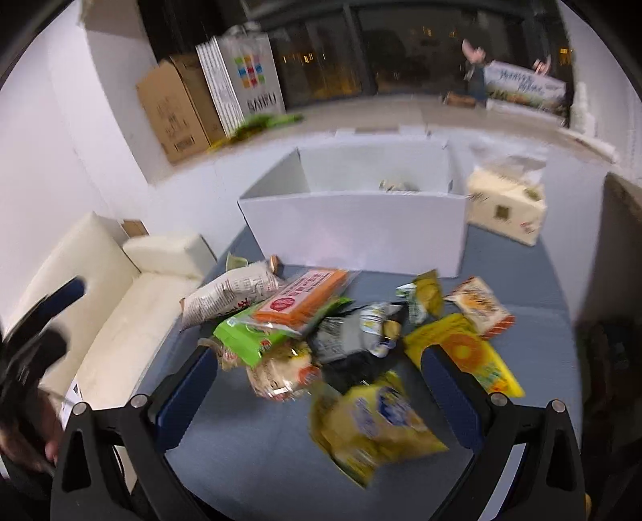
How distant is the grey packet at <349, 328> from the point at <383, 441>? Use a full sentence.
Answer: A string stretched from the point at <383, 441> to the grey packet at <349, 328> would measure 9.8 centimetres.
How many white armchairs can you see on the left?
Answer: There is one white armchair on the left.
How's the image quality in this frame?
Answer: A bit soft, with wide-angle distortion
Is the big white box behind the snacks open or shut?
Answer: Open at the top
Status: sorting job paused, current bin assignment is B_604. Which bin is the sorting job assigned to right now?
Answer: The sorting job is assigned to bin B_604.
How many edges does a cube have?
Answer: A cube has 12 edges.
